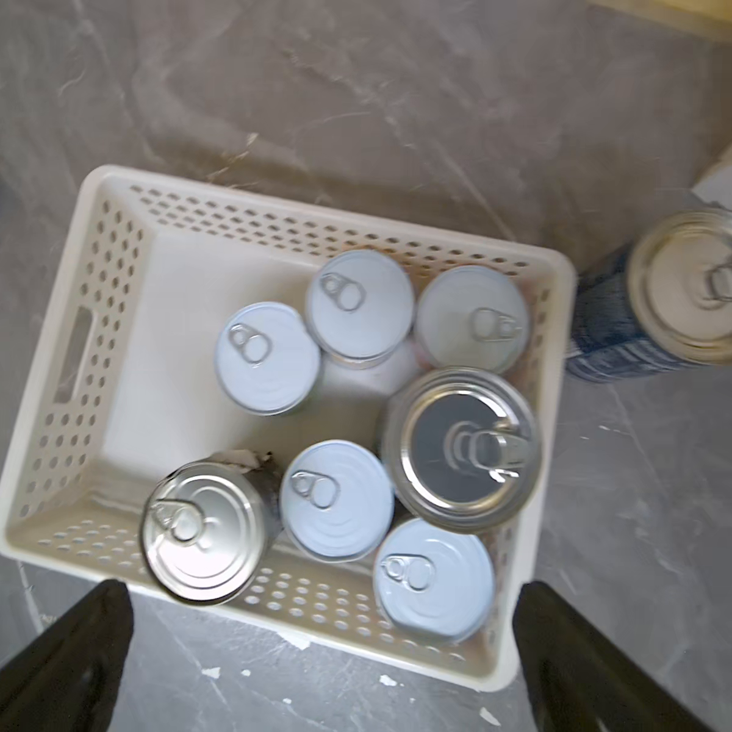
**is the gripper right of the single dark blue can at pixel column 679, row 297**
No.

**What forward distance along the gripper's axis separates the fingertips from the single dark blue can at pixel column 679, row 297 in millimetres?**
163mm.

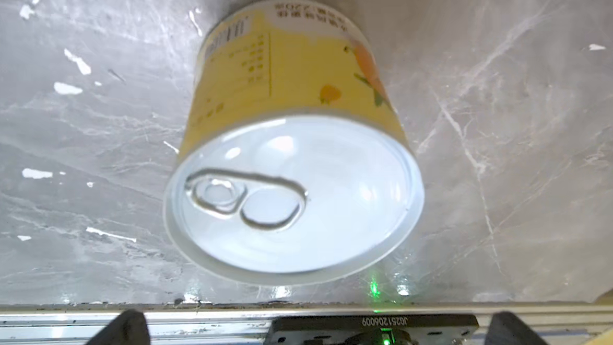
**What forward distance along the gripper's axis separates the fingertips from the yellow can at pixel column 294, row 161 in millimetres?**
17mm.

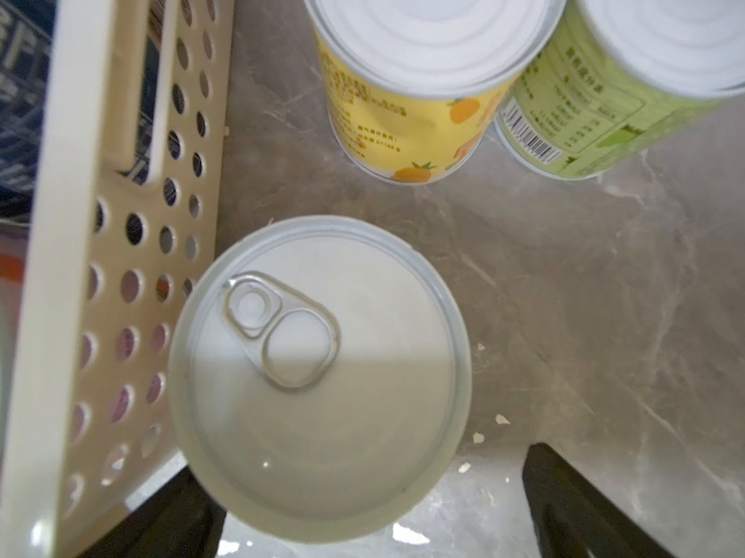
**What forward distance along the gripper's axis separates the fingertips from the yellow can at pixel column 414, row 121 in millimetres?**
50mm.

